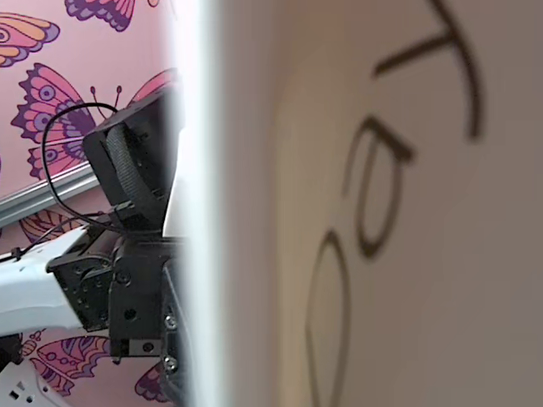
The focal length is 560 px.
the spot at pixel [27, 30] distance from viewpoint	703 mm
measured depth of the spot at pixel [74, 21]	708 mm
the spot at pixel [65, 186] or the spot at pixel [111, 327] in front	The spot at pixel [111, 327]
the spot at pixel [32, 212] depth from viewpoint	771 mm
